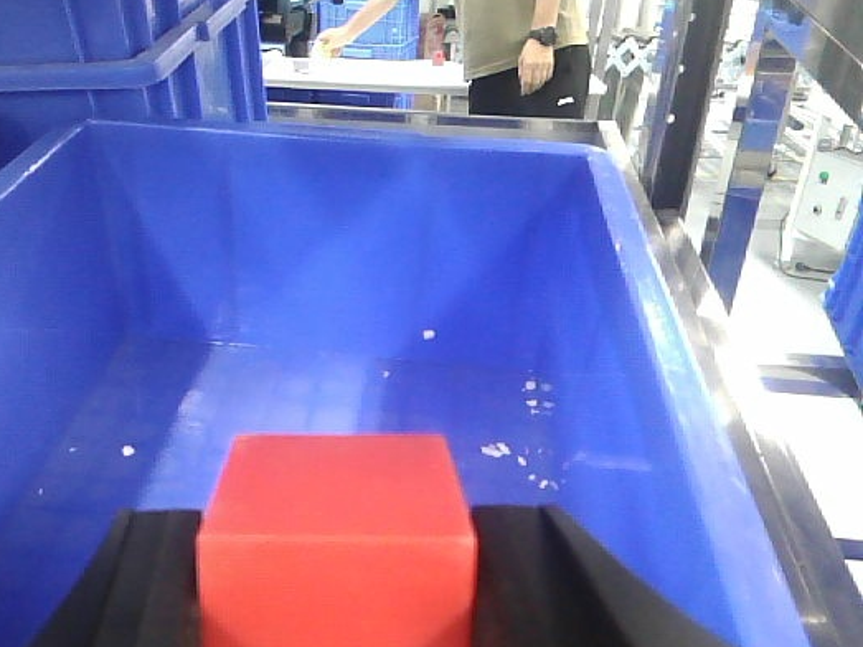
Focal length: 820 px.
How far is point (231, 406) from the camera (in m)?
0.555
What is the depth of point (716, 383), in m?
0.585
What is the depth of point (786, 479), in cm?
50.8
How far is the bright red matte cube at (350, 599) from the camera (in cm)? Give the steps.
Real size: about 3.3 cm
Endpoints: (202, 599), (472, 599)
Size in the image = 472 - 202 = 270 px
Depth = focal length * real size / size in the image = 820 * 3.3 / 270 = 10.0 cm
